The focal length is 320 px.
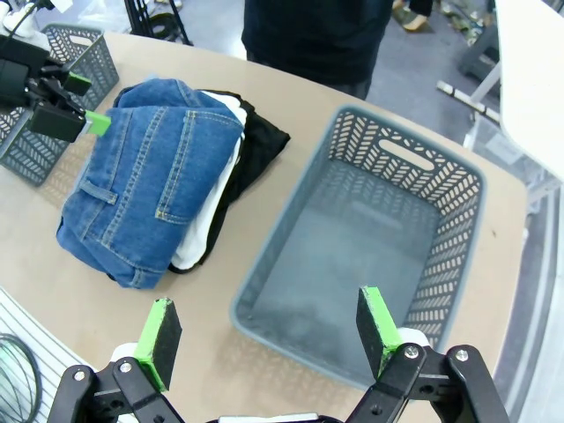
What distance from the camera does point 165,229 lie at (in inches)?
13.31

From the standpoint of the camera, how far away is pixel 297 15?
53.6 cm

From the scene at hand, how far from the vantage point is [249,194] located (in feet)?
1.57

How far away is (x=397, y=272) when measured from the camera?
44.1 cm

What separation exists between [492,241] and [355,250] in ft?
0.83

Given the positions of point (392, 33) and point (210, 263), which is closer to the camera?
point (210, 263)

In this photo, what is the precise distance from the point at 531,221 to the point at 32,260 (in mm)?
2125

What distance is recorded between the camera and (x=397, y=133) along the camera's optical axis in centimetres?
38.8

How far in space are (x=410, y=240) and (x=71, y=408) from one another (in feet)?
1.53

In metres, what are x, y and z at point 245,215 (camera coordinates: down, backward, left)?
(-0.005, -0.467, 0.054)

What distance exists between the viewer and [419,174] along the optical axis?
0.43 meters

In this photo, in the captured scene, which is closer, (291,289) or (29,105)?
(29,105)

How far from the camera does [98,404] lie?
78 mm

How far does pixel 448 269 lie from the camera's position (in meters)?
0.36

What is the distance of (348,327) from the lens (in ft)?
1.36

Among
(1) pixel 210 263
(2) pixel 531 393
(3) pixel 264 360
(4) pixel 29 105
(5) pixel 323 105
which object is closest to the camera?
(4) pixel 29 105

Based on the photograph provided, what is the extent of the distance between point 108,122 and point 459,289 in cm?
43.2

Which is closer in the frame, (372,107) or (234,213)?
(234,213)

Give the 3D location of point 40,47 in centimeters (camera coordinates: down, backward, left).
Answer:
(-16.1, -20.7, 22.7)

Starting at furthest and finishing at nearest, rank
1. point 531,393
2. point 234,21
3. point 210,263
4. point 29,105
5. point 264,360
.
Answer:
point 234,21, point 531,393, point 210,263, point 264,360, point 29,105

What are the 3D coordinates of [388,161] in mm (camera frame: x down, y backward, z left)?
(-83, -445, -154)

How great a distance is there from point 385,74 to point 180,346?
1.85 m

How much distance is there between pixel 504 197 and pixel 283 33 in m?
0.55
